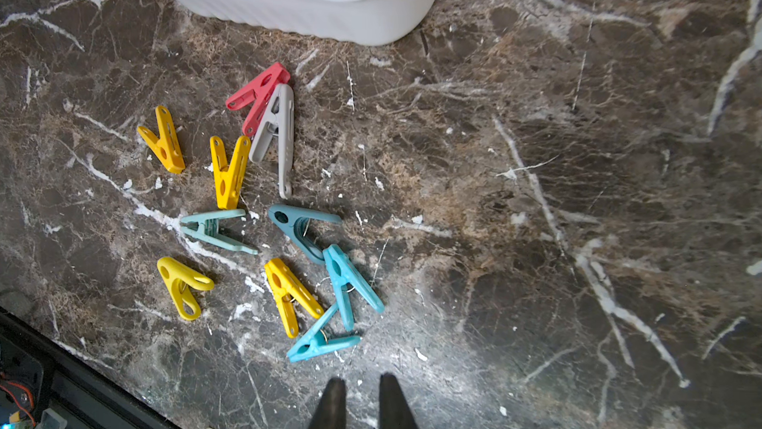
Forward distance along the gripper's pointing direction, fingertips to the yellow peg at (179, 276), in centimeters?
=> 13.1 centimeters from the fingertips.
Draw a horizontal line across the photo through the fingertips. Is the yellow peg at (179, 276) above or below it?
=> The yellow peg at (179, 276) appears above the fingertips in the photo.
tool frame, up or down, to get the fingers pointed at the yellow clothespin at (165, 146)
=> Shift up.
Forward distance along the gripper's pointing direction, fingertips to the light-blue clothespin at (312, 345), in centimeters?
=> 8.7 centimeters from the fingertips.
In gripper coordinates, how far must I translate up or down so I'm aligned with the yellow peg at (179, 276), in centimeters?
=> Move 5.0 centimeters down.
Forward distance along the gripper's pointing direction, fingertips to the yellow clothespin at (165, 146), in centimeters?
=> 18.3 centimeters from the fingertips.
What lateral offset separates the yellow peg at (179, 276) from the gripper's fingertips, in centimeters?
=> Something like 15.1 centimeters left.
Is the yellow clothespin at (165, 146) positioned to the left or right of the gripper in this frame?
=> Confirmed: left.
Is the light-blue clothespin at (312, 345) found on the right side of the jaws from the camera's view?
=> no
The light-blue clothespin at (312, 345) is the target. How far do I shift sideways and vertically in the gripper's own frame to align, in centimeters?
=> It's 3.6 centimeters left and 7.3 centimeters down.
